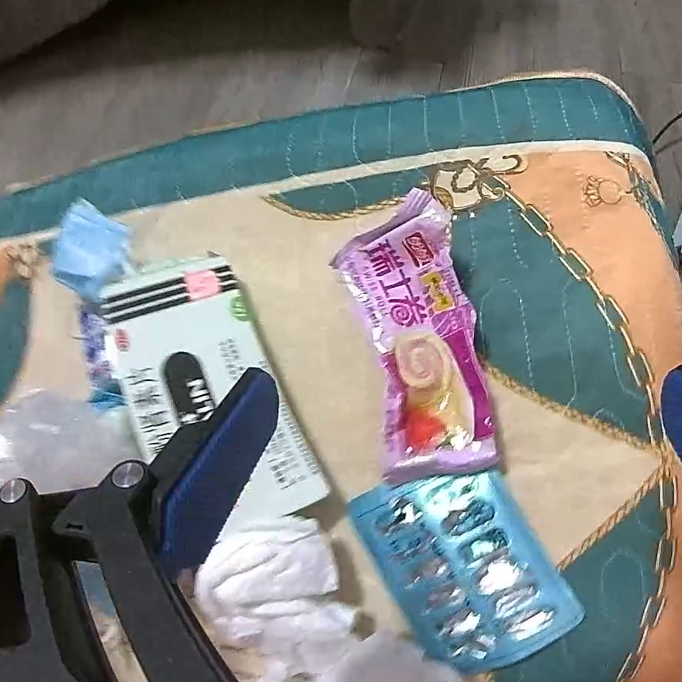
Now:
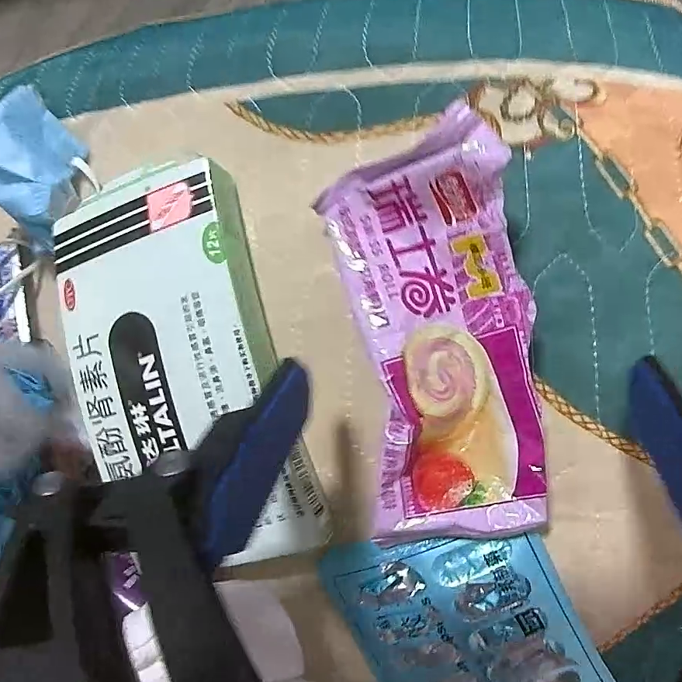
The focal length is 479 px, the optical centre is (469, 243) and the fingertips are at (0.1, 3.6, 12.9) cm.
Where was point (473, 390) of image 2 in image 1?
[442, 372]
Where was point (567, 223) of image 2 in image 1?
[502, 258]
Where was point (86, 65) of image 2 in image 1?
[144, 168]
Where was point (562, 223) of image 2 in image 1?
[499, 259]
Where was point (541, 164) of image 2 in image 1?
[482, 219]
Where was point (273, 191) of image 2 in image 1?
[301, 256]
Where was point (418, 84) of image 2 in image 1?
[394, 173]
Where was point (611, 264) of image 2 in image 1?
[535, 282]
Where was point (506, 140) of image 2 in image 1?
[455, 206]
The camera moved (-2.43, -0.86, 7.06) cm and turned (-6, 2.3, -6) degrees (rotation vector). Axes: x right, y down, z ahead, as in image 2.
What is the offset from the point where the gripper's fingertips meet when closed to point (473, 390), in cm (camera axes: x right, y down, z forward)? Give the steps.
In image 1: (442, 372)
Lens distortion: small
With the camera's turn undone = (442, 372) rotated by (6, -2.3, 6) degrees = (413, 316)
Disparity in y = 316 - 390 = -74 px
Pixels from centre = 316 - 243 = 73 px
Depth = (focal length × move down - pixels from centre × move ahead) / disparity = (479 × (-0.86) - 73 × 7.06) / (-74) = (-411.94 - 515.38) / (-74) = -927.32 / (-74) = 12.5 cm
Right of the camera ≈ 0.1 cm
Down from the camera ≈ 4.0 cm
From the fingertips = (right, down, depth) - fingertips = (0.1, 4.0, 12.5) - (0.1, 3.6, 12.9) = (0.0, 0.4, -0.4) cm
Is that point where the fingertips would close? yes
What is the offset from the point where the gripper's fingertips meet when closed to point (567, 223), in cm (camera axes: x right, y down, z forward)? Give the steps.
In image 1: (502, 258)
Lens distortion: small
With the camera's turn undone = (502, 258) rotated by (6, -2.3, 6) degrees = (484, 210)
Disparity in x = 484 - 567 = -83 px
Pixels from centre = 484 - 469 = 15 px
Depth = (focal length × move right - pixels from centre × move ahead) / disparity = (479 × (-2.43) - 15 × 7.06) / (-83) = (-1163.97 - 105.9) / (-83) = -1269.87 / (-83) = 15.3 cm
Right of the camera = (x - centre x) × depth / focal length = (567 - 469) × 15.3 / 479 = 3.1 cm
Down from the camera = (y - centre y) × depth / focal length = (223 - 243) × 15.3 / 479 = -0.6 cm
From the fingertips = (right, down, depth) - fingertips = (3.1, -0.6, 15.3) - (0.1, 3.6, 12.9) = (3.0, -4.2, 2.4) cm
Is that point where the fingertips would close? no
